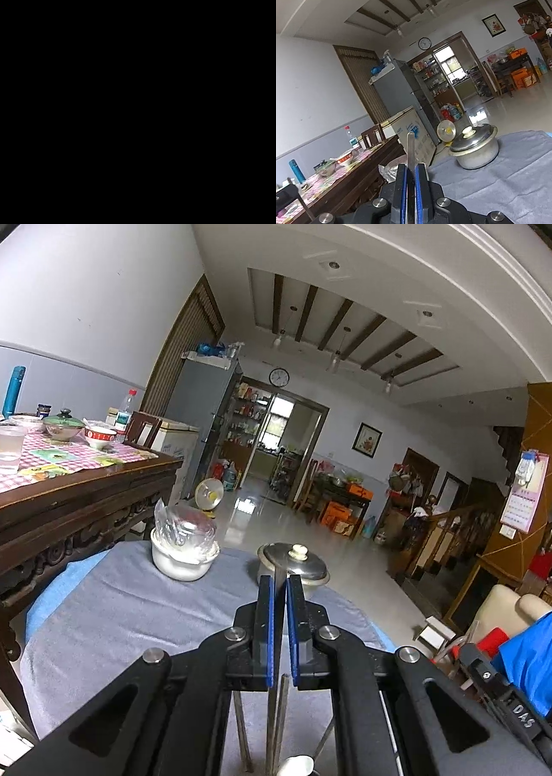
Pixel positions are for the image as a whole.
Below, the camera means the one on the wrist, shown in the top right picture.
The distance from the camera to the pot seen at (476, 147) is 57 centimeters.
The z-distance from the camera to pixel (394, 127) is 199 centimeters.
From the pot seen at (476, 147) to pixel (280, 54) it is 237 centimeters.
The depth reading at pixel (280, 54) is 164 centimeters.
